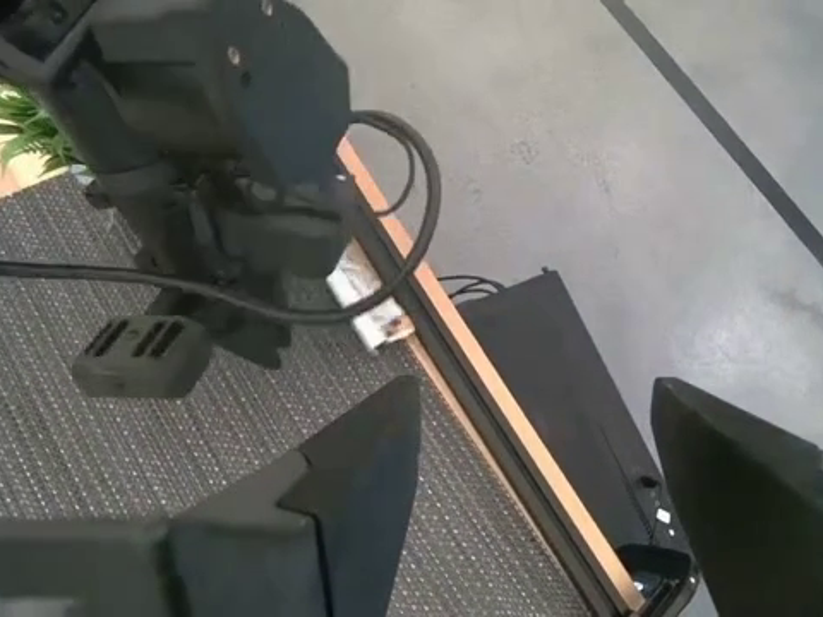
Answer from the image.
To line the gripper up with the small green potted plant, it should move 0.282 m left and 0.047 m up.
